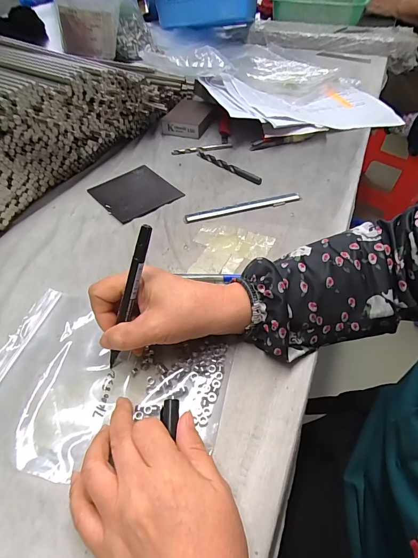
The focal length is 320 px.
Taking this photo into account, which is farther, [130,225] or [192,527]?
[130,225]

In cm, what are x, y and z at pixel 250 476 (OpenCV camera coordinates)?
(3.0, 14.0, 22.6)

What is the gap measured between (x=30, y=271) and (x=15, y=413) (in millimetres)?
155

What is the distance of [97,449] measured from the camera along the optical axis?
21.2 centimetres

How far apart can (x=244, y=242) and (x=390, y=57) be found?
0.78 m

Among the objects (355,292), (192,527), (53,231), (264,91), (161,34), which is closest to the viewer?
(192,527)

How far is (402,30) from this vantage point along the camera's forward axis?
0.80m

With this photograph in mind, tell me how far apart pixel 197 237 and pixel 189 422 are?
22.2 cm

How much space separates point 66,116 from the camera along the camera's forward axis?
0.39m

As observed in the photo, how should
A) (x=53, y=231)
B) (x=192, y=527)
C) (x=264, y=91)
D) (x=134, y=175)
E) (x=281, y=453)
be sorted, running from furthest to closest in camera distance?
1. (x=264, y=91)
2. (x=134, y=175)
3. (x=53, y=231)
4. (x=281, y=453)
5. (x=192, y=527)

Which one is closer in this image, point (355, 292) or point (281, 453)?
point (281, 453)

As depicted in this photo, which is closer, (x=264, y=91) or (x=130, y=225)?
(x=130, y=225)

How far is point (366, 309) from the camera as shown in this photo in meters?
0.27

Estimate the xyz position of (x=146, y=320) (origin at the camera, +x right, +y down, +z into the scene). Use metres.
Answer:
(-0.047, 0.031, 0.241)

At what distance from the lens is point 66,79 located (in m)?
0.38

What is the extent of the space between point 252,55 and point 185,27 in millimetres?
256

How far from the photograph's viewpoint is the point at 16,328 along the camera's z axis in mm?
305

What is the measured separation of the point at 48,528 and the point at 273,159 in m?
0.51

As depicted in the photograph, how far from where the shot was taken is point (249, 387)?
0.879 ft

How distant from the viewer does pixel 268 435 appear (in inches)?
9.56

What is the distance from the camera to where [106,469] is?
198 mm

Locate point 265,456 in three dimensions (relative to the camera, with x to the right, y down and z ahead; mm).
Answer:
(42, 130, 234)

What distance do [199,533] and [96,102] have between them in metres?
0.48
